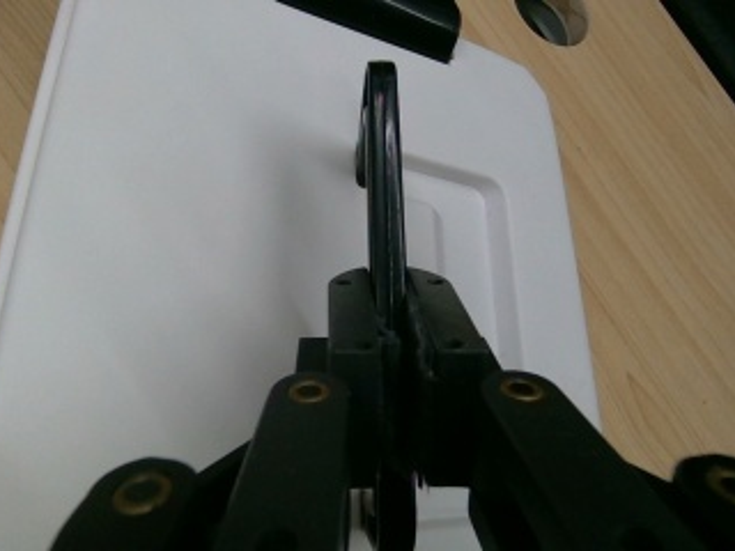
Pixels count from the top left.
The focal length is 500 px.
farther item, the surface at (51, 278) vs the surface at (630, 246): the surface at (630, 246)
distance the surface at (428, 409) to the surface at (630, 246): 21.6 centimeters
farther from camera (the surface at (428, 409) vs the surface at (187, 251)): the surface at (187, 251)
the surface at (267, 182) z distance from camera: 18.2 centimeters
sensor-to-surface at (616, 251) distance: 24.9 centimeters
